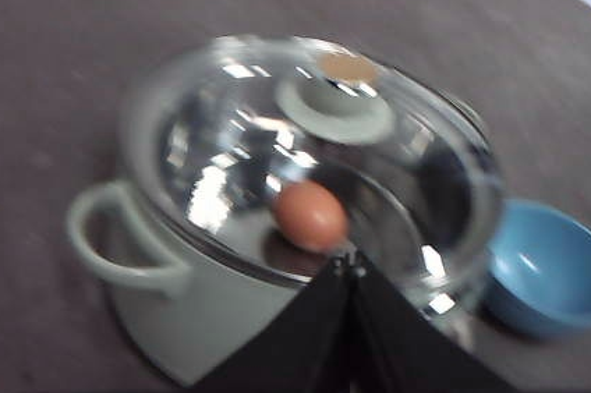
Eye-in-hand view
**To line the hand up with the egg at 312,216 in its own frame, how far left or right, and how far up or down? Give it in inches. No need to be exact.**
1 in left and 5 in down

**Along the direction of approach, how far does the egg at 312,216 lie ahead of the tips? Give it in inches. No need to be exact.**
11 in

